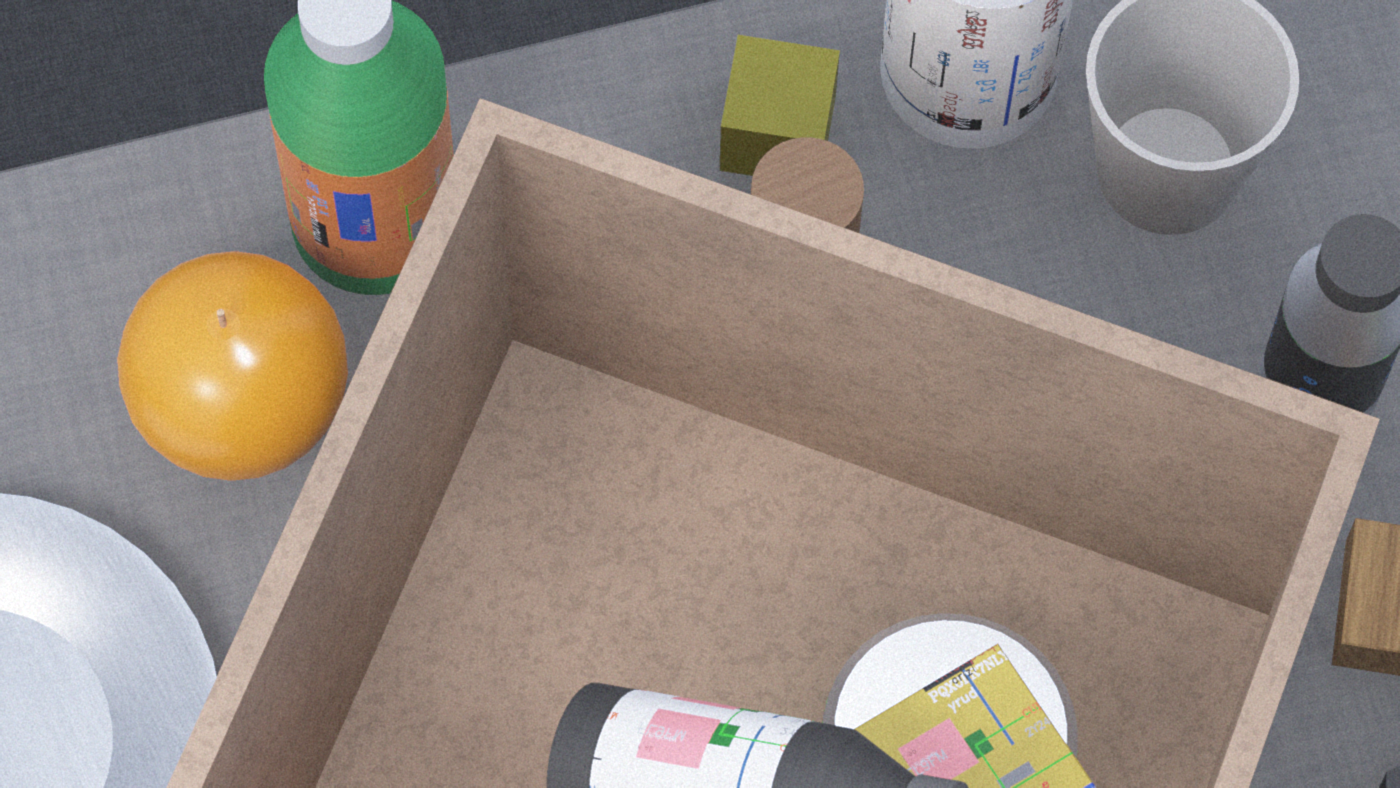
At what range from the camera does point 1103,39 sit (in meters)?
1.489

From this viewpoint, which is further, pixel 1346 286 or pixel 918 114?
pixel 918 114

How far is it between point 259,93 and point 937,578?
110.3cm

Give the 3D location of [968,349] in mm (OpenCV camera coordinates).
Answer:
(86, -14, 1379)

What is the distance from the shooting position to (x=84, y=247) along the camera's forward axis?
1.537 m

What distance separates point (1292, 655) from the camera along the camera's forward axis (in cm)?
130.4

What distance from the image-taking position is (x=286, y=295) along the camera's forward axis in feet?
4.788

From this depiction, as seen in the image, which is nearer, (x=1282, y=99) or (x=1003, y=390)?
(x=1003, y=390)

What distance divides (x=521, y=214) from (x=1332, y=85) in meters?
0.328

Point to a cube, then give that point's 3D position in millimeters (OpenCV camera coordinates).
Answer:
(775,99), at (27, -104, 1521)

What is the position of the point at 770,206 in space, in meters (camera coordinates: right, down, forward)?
(0.022, -0.059, 1.359)

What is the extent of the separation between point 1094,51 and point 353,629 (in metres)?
0.323

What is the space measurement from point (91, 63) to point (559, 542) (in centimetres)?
109.8

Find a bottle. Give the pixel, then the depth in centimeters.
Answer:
(1340,316), 143.3 centimeters

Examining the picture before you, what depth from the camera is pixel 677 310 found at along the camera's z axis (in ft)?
4.728

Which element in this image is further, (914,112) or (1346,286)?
(914,112)

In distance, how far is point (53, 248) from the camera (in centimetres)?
153.7

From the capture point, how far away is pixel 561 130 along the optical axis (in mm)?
1368

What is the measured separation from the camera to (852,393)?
144.8 centimetres
